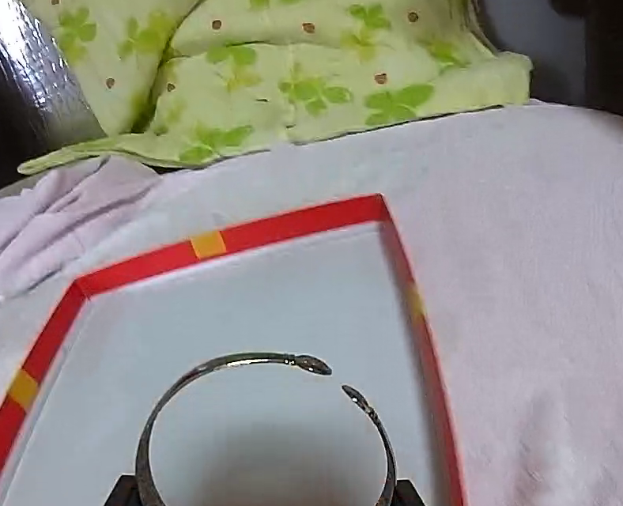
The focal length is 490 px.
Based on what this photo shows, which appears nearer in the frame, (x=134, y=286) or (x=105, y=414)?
(x=105, y=414)

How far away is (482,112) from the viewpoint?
57.3cm

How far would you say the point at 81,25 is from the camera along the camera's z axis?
0.798 metres

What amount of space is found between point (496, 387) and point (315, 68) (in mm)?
620

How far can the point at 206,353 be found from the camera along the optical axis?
291 mm

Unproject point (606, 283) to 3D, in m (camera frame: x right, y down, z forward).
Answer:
(0.189, 0.009, 0.270)

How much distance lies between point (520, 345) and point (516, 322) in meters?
0.019

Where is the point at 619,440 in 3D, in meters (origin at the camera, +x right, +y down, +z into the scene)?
(0.147, 0.077, 0.182)

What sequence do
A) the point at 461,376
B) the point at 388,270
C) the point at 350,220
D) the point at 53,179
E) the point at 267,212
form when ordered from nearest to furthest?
1. the point at 461,376
2. the point at 388,270
3. the point at 350,220
4. the point at 267,212
5. the point at 53,179

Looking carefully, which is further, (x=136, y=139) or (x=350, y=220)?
(x=136, y=139)

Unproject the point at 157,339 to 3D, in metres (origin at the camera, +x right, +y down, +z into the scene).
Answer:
(-0.105, 0.058, 0.317)

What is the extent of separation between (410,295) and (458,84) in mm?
419

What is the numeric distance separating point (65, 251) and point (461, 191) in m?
0.454

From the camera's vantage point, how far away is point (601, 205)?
0.343 meters

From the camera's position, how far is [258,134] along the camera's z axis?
653mm

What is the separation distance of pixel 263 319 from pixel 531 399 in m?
0.169

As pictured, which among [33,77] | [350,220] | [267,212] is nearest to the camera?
[350,220]

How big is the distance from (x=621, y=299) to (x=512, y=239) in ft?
0.309

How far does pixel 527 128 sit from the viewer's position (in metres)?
0.504

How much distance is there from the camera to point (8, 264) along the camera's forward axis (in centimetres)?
53.4

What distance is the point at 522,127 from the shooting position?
508 mm

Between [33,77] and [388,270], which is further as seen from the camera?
[33,77]

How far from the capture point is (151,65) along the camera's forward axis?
0.803 meters
